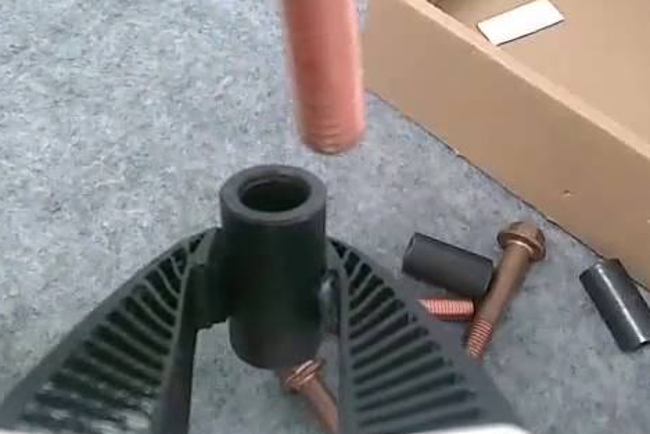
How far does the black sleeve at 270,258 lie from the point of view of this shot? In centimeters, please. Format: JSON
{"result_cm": 11.6}

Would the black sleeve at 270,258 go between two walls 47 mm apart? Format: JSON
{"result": true}

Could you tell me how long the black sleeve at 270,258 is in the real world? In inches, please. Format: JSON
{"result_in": 1.7}

